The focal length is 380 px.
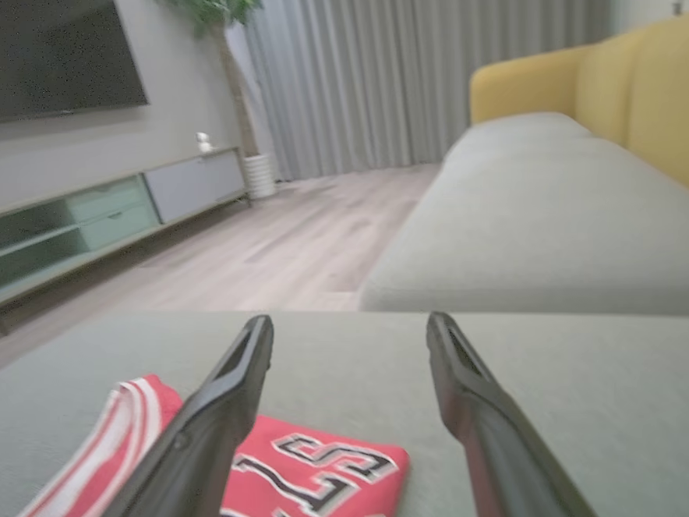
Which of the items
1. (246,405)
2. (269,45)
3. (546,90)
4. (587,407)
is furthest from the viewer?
(269,45)

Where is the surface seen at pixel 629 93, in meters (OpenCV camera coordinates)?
(0.923, -0.535, 1.272)

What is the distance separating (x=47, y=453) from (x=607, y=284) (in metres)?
0.605

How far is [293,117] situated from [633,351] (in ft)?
12.927

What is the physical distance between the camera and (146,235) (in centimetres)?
227.8

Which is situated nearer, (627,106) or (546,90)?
(627,106)

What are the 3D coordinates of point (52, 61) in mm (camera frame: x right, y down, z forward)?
(-1563, -1052, 2106)

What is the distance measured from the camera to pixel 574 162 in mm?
915

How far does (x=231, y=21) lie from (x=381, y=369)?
3.484m

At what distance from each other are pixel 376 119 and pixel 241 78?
1268mm

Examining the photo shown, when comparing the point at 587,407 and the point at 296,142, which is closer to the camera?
the point at 587,407

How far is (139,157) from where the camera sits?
263.9cm

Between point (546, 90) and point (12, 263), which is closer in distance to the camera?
point (12, 263)

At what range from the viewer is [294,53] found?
11.995 feet

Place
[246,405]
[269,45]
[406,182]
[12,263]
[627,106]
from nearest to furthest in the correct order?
1. [246,405]
2. [627,106]
3. [12,263]
4. [406,182]
5. [269,45]

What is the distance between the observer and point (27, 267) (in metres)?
1.835

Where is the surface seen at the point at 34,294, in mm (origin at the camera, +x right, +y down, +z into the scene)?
(-1728, 198, 2099)

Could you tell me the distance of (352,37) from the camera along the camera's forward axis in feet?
11.224

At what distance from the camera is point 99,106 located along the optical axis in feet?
7.651

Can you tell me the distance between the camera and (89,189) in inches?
78.64

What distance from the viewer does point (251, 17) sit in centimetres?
366.9

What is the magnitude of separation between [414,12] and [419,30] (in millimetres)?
139

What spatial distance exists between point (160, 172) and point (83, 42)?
82.5cm
